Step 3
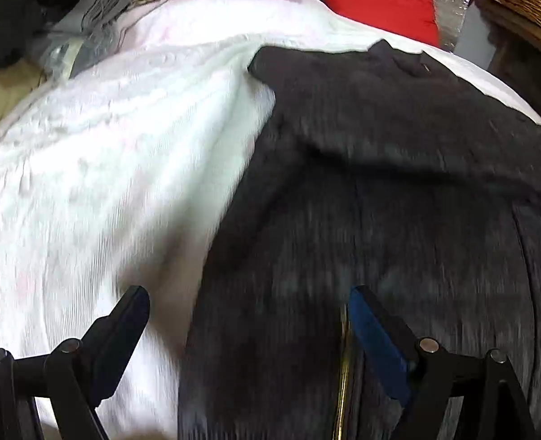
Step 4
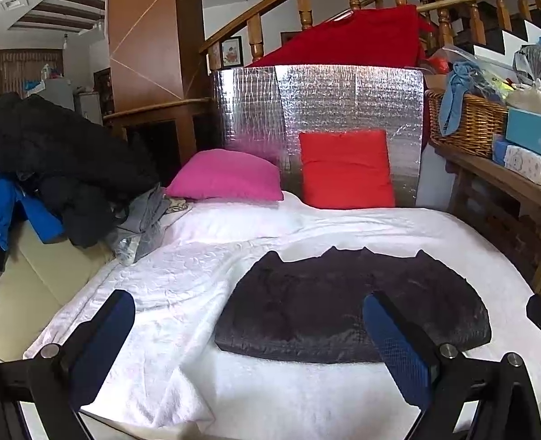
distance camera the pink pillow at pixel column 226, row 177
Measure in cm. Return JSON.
{"estimate_cm": 87.8}
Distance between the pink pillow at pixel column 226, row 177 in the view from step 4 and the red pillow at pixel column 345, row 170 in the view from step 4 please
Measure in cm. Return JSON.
{"estimate_cm": 52.2}
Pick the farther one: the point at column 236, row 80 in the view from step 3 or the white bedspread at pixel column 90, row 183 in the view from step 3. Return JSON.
{"estimate": "point at column 236, row 80 in the view from step 3"}
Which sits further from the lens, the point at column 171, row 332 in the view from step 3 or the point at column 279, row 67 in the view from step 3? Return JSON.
{"estimate": "point at column 279, row 67 in the view from step 3"}
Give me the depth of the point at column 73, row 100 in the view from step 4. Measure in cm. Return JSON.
{"estimate_cm": 329.8}
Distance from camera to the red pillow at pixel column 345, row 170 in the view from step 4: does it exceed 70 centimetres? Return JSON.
{"estimate": true}
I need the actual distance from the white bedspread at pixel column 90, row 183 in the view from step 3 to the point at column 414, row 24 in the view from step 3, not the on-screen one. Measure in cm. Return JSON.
{"estimate_cm": 92.3}
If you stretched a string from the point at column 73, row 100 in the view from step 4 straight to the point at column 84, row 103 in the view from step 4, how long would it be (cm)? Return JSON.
{"estimate_cm": 32.9}
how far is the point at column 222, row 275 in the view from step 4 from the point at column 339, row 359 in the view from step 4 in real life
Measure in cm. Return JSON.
{"estimate_cm": 35.3}
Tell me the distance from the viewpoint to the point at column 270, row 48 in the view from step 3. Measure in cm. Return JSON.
{"estimate_cm": 27.4}
